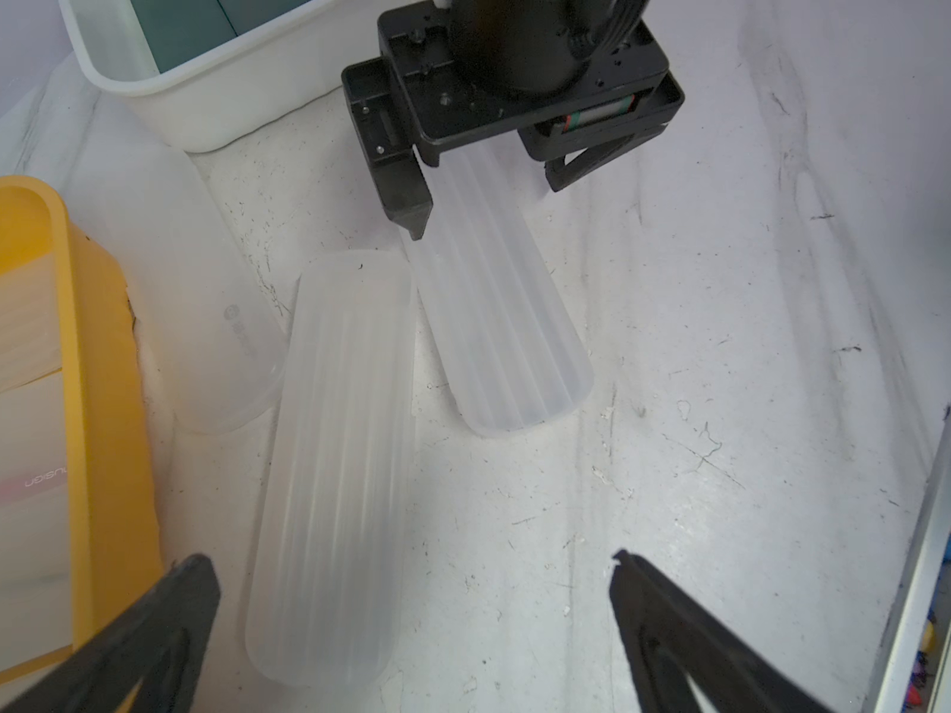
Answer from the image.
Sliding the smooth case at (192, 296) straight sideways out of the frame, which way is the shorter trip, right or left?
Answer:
Left.
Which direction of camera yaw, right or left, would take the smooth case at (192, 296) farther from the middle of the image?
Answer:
Right.
